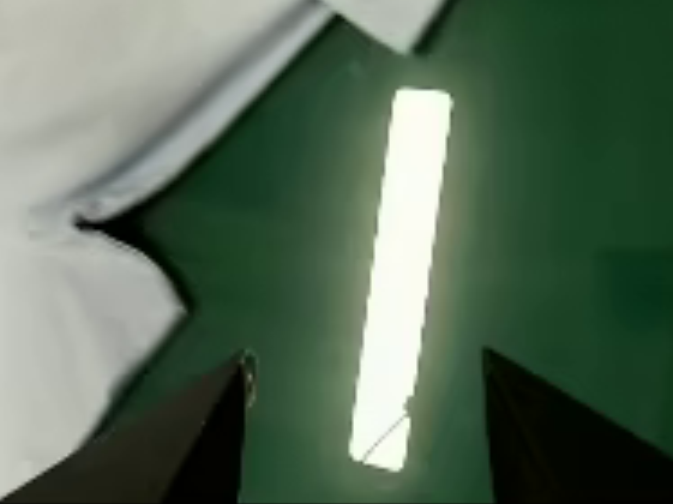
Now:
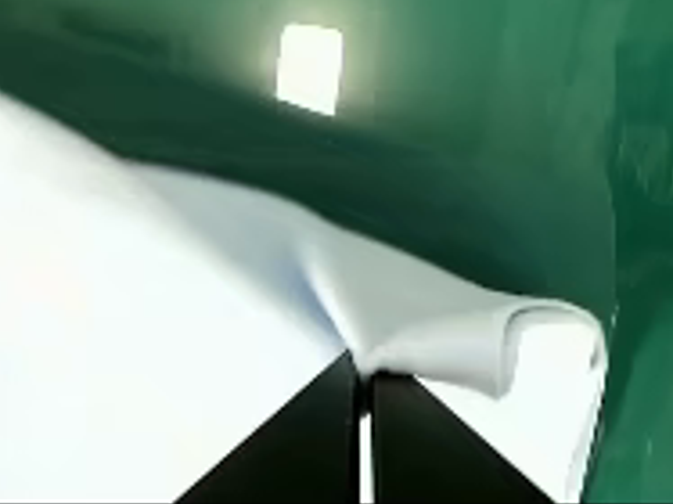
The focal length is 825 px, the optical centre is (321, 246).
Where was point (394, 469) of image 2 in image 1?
on the gripper
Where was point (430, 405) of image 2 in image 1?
on the gripper
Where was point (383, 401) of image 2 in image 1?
on the gripper
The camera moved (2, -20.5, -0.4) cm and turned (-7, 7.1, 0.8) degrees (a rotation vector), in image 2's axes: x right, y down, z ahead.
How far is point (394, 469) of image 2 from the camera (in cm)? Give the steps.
Match in image 1: it moves with the camera, so can't triangulate
Estimated depth: about 12.0 cm
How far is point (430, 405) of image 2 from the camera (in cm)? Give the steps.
Match in image 1: it moves with the camera, so can't triangulate
Estimated depth: about 13.6 cm
